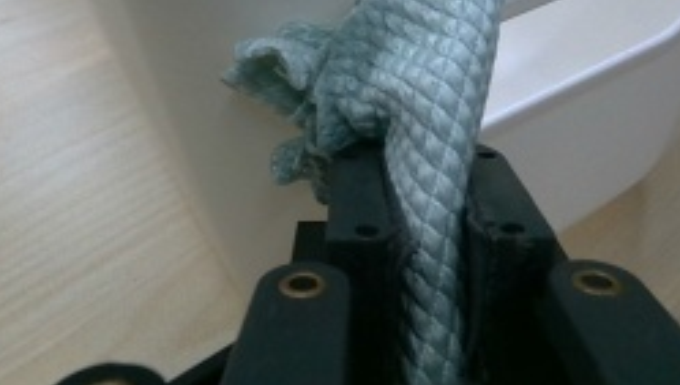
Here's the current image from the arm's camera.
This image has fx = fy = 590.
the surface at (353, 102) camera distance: 95 mm
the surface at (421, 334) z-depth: 84 mm
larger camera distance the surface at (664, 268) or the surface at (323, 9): The surface at (664, 268)
